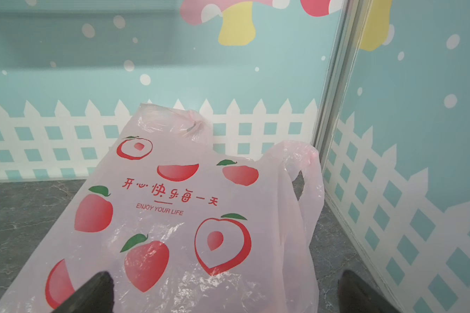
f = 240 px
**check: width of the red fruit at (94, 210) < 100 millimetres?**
yes

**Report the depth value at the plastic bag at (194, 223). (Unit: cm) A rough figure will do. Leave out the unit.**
29

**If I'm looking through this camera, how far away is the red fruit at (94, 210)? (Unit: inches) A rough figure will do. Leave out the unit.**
13

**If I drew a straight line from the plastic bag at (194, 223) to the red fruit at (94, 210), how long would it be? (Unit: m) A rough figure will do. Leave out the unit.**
0.14

